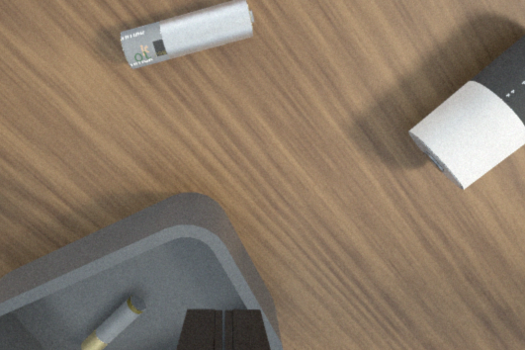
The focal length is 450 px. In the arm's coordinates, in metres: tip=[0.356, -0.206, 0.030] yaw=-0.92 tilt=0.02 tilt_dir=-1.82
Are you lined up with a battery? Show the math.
Battery: at (188, 33)
Going straight down, the gripper lands at: (221, 202)
Gap right in the picture ≈ -0.013 m
Gap up in the picture ≈ 0.077 m
Picture right, in the arm's axes = (cos(yaw), sin(yaw)) = (cos(-0.92), sin(-0.92)) = (0.606, -0.796)
Picture up, in the arm's axes = (-sin(yaw), cos(yaw)) = (0.796, 0.606)
Move = gap right · picture right + gap up · picture up = -0.013 · (0.606, -0.796) + 0.077 · (0.796, 0.606) = (0.053, 0.057) m
Goal = tip + move = (0.356, -0.206) + (0.053, 0.057) = (0.409, -0.149) m
Length of the move = √(0.053² + 0.057²) = 0.078 m
Lined up (within 0.02 m)? 0.078 ≥ 0.02, so no
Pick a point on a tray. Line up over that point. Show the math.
Tray: at (73, 312)
Going straight down, the gripper lands at: (221, 202)
Gap right in the picture ≈ -0.080 m
Gap up in the picture ≈ -0.064 m
Picture right, in the arm's axes = (cos(yaw), sin(yaw)) = (cos(-0.92), sin(-0.92)) = (0.606, -0.796)
Picture up, in the arm's axes = (-sin(yaw), cos(yaw)) = (0.796, 0.606)
Move = gap right · picture right + gap up · picture up = -0.080 · (0.606, -0.796) + (-0.064) · (0.796, 0.606) = (-0.099, 0.025) m
Goal = tip + move = (0.356, -0.206) + (-0.099, 0.025) = (0.257, -0.181) m
Length of the move = √((-0.099)² + 0.025²) = 0.102 m
Lined up to begin with (within 0.02 m)? 0.102 ≥ 0.02, so no
